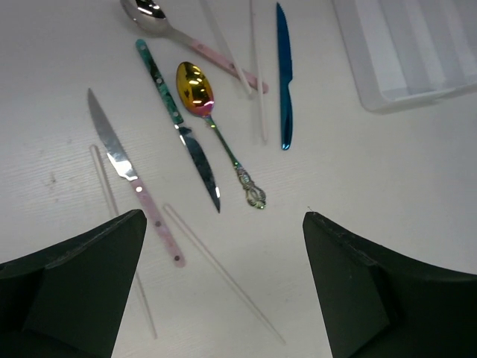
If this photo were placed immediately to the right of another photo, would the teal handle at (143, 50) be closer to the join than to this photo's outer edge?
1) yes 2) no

1) yes

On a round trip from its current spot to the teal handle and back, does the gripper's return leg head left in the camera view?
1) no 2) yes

1) no

